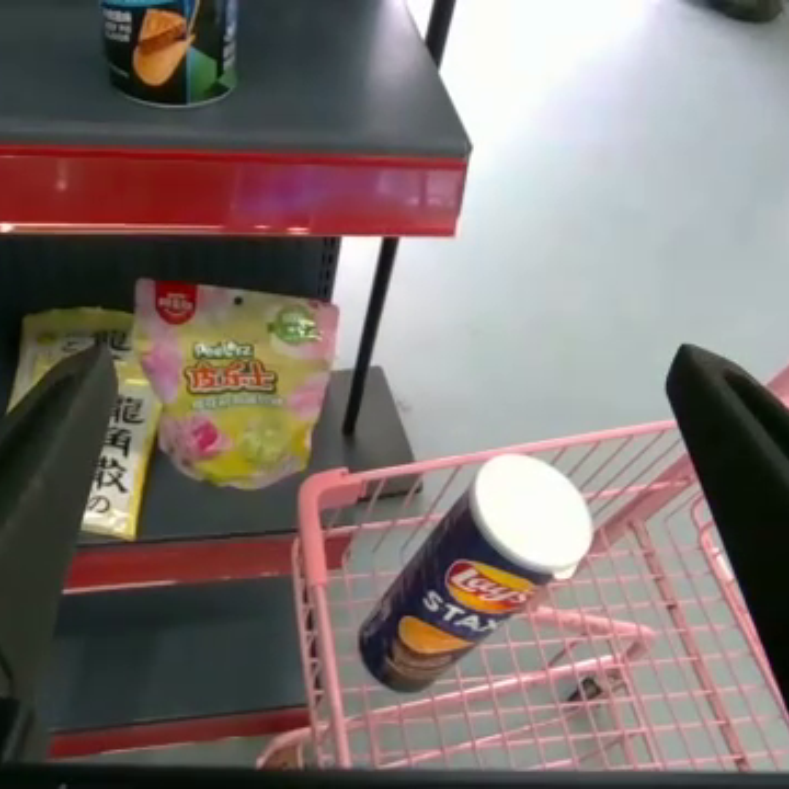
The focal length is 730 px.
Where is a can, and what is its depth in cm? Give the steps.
Position in the image: (513, 535)
Edge pixels: (425, 542), (515, 612)
Size in the image = √((515 - 425)² + (612 - 542)²) = 114 px
Actual size ≈ 6.1 cm
Depth = focal length · actual size / size in the image = 730 · 6.1 / 114 = 39.1 cm
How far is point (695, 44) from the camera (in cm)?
282.1
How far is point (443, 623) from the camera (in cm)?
42.9
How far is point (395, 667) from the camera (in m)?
0.48
